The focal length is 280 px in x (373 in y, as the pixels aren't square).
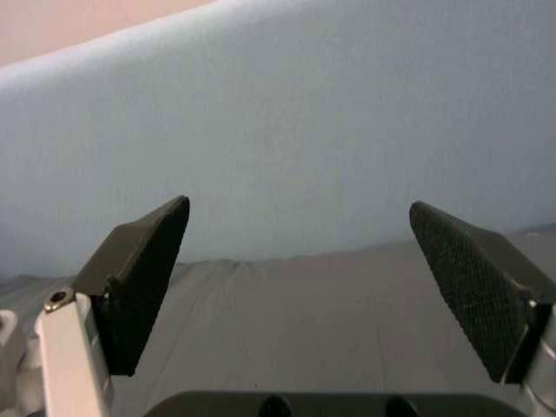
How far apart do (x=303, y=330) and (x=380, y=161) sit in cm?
24.9

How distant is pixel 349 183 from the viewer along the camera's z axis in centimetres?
49.8

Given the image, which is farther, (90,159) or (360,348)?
(90,159)

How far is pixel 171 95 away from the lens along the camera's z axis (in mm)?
490

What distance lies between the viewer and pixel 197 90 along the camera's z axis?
481 mm

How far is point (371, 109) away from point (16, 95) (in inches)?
25.45

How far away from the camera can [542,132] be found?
1.404ft

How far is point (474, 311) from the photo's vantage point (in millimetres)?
91

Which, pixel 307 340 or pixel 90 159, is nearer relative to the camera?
pixel 307 340

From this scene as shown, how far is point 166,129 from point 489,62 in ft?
1.71

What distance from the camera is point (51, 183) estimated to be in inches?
23.33

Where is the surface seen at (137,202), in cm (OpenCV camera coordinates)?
(-28.0, -1.2, 57.6)

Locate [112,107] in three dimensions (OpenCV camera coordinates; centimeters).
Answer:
(-29.7, -14.2, 51.5)

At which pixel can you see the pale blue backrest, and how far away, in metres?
(304,130), 0.477 metres

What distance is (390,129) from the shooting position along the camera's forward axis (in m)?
0.46

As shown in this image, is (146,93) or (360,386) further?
(146,93)

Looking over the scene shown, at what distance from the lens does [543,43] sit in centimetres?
39.3

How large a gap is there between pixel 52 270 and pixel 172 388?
0.53m
